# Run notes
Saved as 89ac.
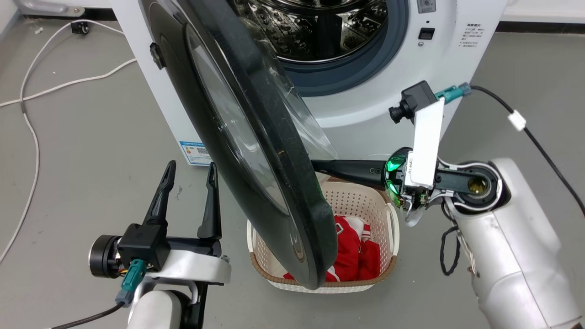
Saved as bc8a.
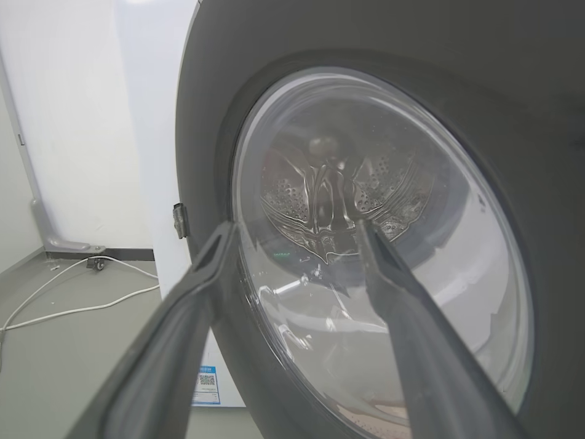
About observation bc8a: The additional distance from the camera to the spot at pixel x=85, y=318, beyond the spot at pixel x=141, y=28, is 550 mm.
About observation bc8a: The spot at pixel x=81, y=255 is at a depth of 1134 mm.
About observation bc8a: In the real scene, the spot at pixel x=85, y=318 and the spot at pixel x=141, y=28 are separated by 871 mm, point to point.
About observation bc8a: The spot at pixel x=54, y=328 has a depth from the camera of 863 mm.
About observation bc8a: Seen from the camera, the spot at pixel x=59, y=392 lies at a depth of 682 mm.
